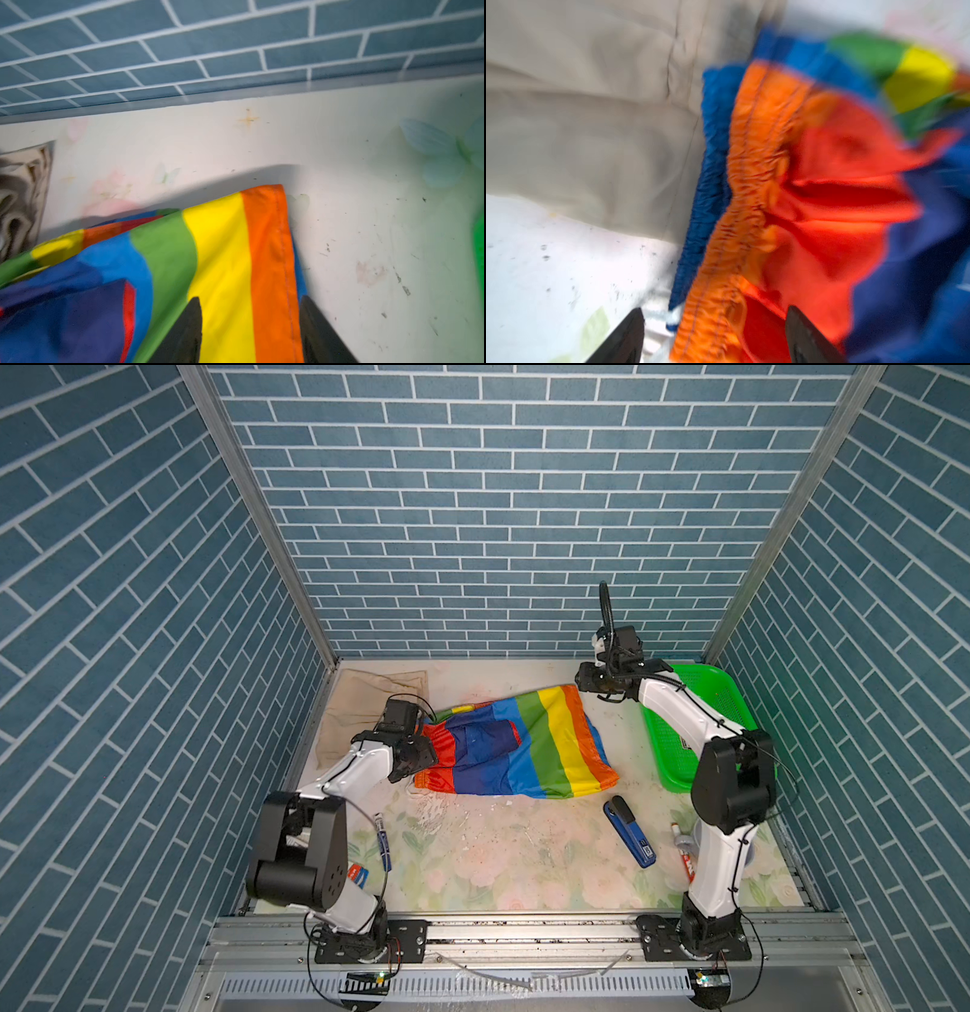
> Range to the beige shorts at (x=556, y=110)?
0.112 m
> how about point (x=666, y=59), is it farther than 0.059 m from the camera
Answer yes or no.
yes
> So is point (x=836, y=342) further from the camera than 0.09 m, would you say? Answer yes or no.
yes
